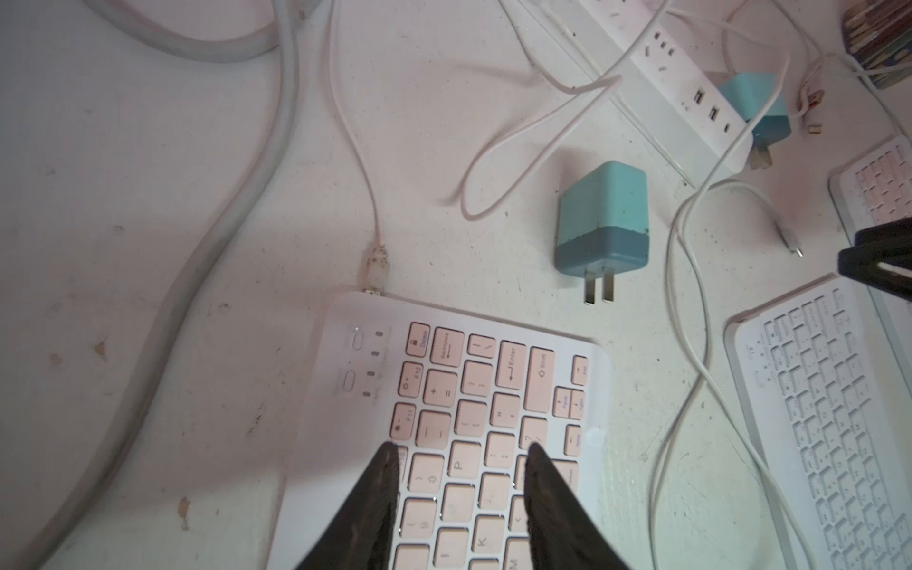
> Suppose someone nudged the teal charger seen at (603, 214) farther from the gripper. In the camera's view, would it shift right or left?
Right.
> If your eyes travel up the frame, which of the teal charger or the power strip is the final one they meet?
The power strip.
